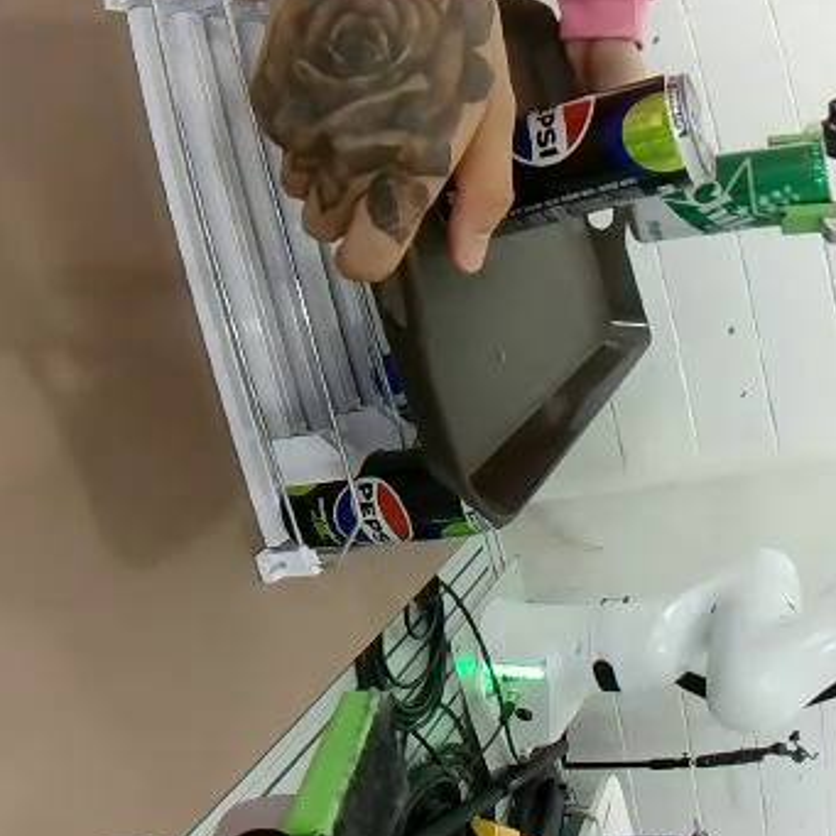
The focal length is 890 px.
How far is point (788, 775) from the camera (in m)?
2.176
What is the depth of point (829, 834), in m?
2.177
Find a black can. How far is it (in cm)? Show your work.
Position in the image: (398, 503)
Endpoints: (383, 451), (390, 539)
Size in pixels = sqrt((390 - 383)^2 + (539 - 451)^2) = 88 px
True size ≈ 5.1 cm
Distance from the camera = focal length * true size / size in pixels = 890 * 5.1 / 88 = 51.6 cm
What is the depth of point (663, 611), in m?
1.020
